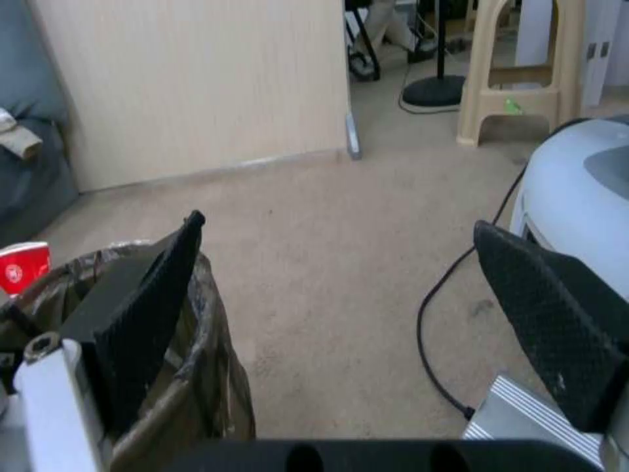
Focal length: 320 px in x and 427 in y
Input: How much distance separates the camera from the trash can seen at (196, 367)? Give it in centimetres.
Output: 24.9
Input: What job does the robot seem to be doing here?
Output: It may be throwing something away, as its open gripper is by a bin lined with a dark bag.
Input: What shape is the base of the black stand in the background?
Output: It is a flat, round disc.
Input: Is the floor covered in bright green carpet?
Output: No, it's a beige floor.
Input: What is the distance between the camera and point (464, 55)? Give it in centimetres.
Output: 239.7
